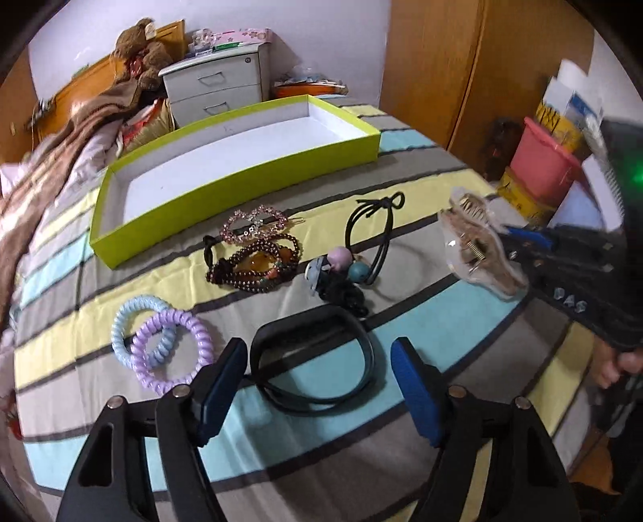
Between the point at 183,325 and the point at 181,96, the greater distance from the camera belongs to the point at 181,96.
From the look of it, the point at 478,318 is 14.1 cm from the camera.
From the look of it, the point at 165,304 is 13.6 cm from the camera.
The depth of the point at 399,218 is 18.6 cm.
The image puts the point at 115,189 at a depth of 20.0 cm.
The point at 123,171 sits 20.8 cm from the camera.
